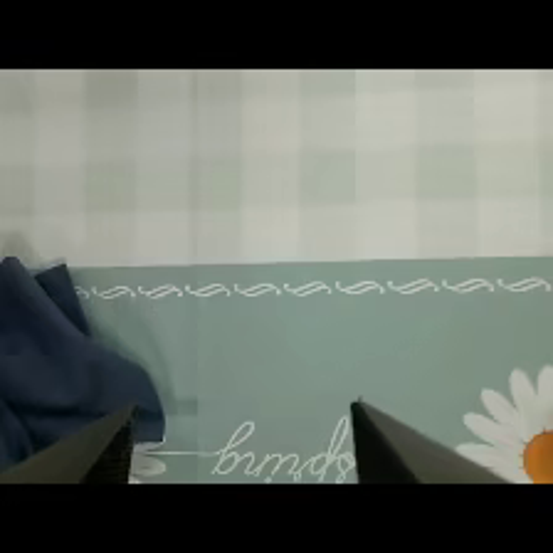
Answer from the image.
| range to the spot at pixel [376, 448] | 17.1 cm. |
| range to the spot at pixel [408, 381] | 38.6 cm. |
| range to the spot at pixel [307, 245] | 40.3 cm. |
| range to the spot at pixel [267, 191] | 40.9 cm. |
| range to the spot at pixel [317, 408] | 39.4 cm. |
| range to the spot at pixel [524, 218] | 38.2 cm. |
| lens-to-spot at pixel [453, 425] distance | 37.9 cm. |
